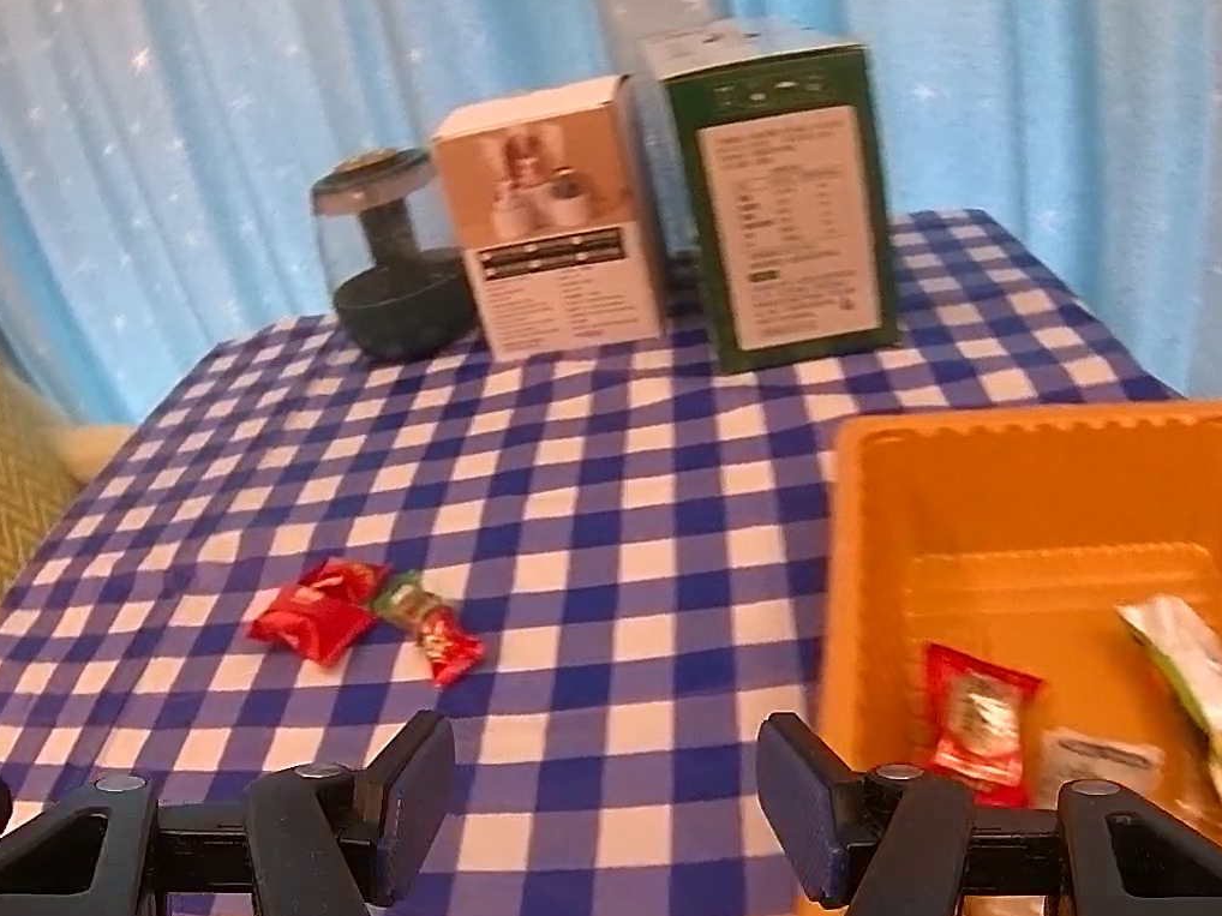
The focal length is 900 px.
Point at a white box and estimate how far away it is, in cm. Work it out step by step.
Location: (559, 234)
Edge pixels: (455, 243), (651, 202)
Size in the image = √((651 − 455)² + (243 − 202)²) = 200 px
Physical size ≈ 14.7 cm
Distance from the camera = focal length × physical size / size in the image = 900 × 14.7 / 200 = 66.2 cm
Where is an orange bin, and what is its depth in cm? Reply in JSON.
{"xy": [1065, 455], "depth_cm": 37.5}
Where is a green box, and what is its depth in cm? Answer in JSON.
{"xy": [777, 201], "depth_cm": 52.0}
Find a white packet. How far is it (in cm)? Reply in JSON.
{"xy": [1101, 759], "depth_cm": 27.9}
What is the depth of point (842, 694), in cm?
28.5
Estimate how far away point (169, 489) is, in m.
0.646
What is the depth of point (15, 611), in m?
0.552
